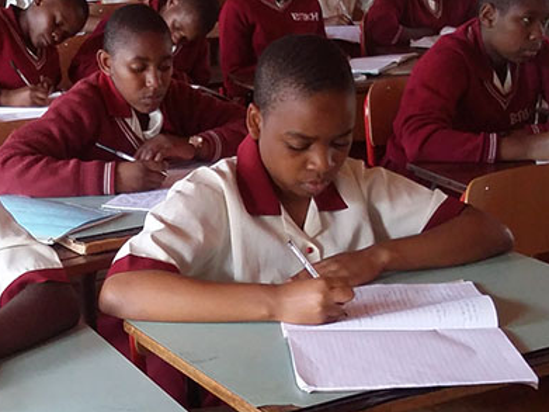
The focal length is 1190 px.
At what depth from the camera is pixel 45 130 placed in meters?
2.55

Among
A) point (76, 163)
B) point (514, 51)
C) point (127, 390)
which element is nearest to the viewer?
point (127, 390)

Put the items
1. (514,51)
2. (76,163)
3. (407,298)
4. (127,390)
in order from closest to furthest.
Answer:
(127,390), (407,298), (76,163), (514,51)

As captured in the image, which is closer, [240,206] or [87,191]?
[240,206]

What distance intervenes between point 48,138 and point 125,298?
0.97m

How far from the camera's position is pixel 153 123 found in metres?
2.77

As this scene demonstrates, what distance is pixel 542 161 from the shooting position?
9.17ft

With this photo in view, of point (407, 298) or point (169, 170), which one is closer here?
point (407, 298)

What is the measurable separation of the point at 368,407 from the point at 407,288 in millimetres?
378

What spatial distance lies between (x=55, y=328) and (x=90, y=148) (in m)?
1.13

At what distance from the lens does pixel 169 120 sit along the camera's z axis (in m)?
2.85

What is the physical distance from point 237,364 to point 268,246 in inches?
14.3

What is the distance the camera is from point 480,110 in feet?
9.85

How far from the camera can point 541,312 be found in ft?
5.62

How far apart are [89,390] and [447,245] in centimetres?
71

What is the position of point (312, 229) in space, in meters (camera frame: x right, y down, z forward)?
(0.06, 0.04, 1.89)

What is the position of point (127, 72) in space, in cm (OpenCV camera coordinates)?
(-33, -30, 265)

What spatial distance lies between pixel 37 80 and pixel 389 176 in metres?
1.98

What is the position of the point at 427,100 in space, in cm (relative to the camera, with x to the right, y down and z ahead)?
(37, -25, 290)

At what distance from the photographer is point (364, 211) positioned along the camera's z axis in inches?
76.5

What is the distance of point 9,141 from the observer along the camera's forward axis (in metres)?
2.50

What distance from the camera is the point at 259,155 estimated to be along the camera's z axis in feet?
6.20
